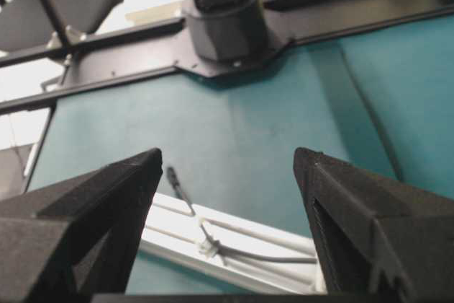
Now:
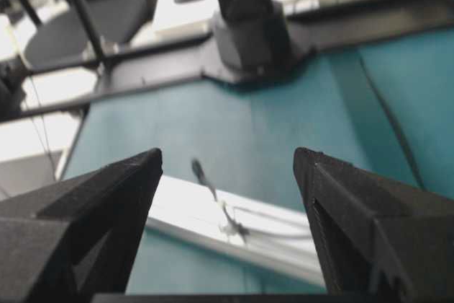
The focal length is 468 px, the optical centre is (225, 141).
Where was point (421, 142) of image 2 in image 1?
[406, 146]
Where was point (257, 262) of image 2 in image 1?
[239, 283]
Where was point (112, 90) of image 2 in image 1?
[80, 85]
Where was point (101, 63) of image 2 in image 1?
[68, 55]
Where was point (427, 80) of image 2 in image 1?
[411, 76]
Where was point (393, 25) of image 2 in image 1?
[375, 13]
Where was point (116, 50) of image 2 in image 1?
[84, 40]
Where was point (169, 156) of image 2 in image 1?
hidden
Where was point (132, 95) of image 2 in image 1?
[101, 91]
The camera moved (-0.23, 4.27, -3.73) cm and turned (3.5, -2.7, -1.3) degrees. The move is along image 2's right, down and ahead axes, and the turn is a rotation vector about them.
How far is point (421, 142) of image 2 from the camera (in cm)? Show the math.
Match in image 1: (406, 146)
Lens distortion: small
With the camera's turn undone = (406, 146) rotated by (-3.5, 2.7, 1.3) degrees = (432, 179)
Parallax in y = 179 - 142 = 37 px
Pixels from centre = 179 - 141 = 38 px
Depth = (focal length * move down - pixels from centre * move ahead) / parallax = (468 * 4.27 - 38 * (-3.73)) / 37 = (1998.36 - (-141.74)) / 37 = 2140.1 / 37 = 57.8 cm
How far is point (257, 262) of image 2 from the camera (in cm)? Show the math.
Match in image 1: (239, 283)
Lens distortion: small
With the camera's turn undone = (239, 283) rotated by (-3.5, 2.7, 1.3) degrees = (258, 316)
Parallax in y = 316 - 262 = 54 px
Pixels from centre = 316 - 141 = 175 px
Depth = (focal length * move down - pixels from centre * move ahead) / parallax = (468 * 4.27 - 175 * (-3.73)) / 54 = (1998.36 - (-652.75)) / 54 = 2651.11 / 54 = 49.1 cm
